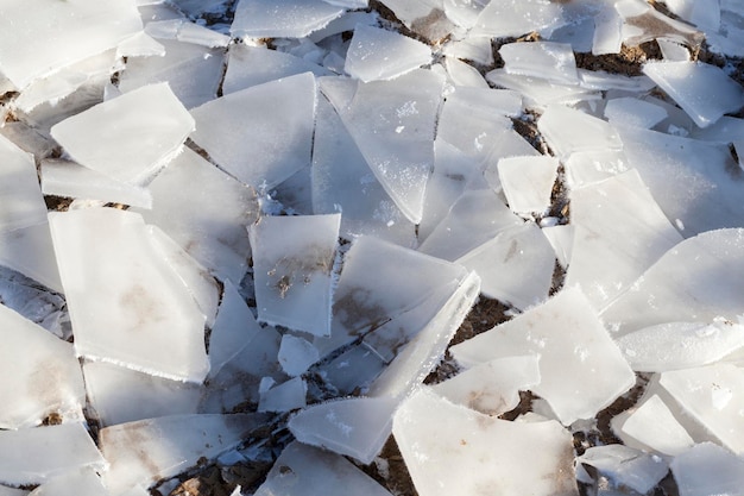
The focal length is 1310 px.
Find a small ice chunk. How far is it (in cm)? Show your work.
Pixel: (560, 352)
Edge pixels: (477, 336), (631, 383)
Span in pixels = sqrt((631 - 477)^2 + (383 - 336)^2) = 161 px
Actual span ≈ 19.0 cm
Depth = focal length * actual span / span in pixels = 1310 * 19.0 / 161 = 154.6 cm
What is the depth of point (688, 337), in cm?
157.5
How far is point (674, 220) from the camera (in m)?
1.69
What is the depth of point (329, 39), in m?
1.82
